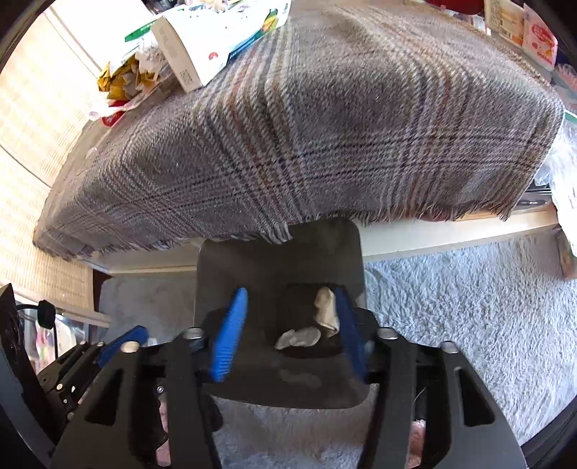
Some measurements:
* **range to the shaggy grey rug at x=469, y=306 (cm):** 32.1
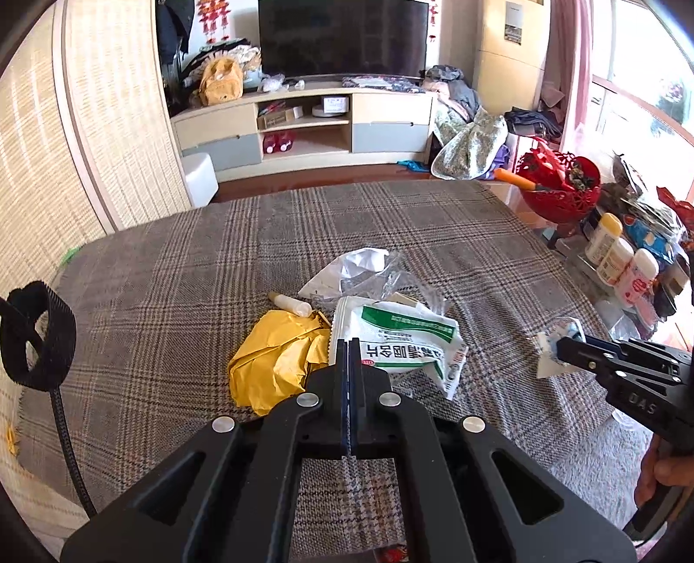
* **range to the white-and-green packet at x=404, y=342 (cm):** 19.9
